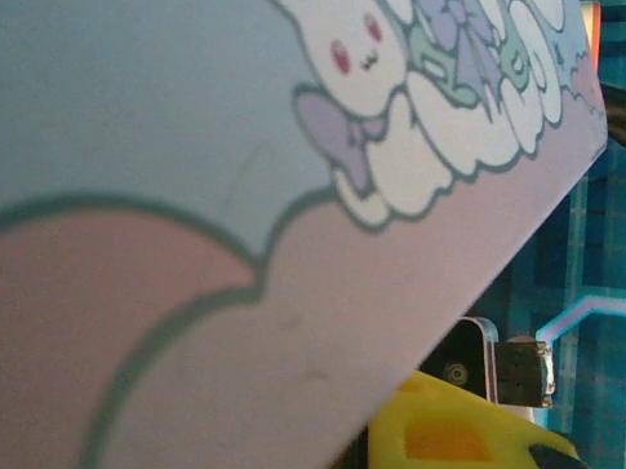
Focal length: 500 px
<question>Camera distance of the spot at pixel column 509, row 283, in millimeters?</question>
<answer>583 mm.</answer>
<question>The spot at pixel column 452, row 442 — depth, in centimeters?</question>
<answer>7 cm.</answer>
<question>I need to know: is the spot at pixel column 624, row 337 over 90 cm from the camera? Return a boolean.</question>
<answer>False</answer>
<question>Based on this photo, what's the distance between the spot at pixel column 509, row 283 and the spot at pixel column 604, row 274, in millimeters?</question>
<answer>101 mm.</answer>
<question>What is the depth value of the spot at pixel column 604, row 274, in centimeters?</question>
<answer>55 cm.</answer>
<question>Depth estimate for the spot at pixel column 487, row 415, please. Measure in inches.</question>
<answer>3 in.</answer>
